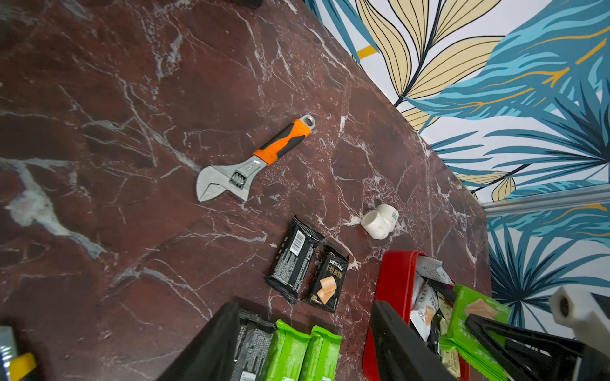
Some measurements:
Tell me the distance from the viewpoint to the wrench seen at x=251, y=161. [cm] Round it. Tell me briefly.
The z-distance from the camera to the wrench seen at x=251, y=161 is 26 centimeters.

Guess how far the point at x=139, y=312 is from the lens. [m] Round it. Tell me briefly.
Seen from the camera, the point at x=139, y=312 lies at a depth of 0.18 meters.

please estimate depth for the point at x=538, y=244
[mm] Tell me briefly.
From the viewpoint of this photo, the point at x=538, y=244 is 626 millimeters away.

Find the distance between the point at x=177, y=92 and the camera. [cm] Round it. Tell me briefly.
The point at x=177, y=92 sits 24 centimeters from the camera.

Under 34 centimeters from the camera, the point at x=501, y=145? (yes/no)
no

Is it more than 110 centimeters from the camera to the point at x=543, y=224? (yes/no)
no

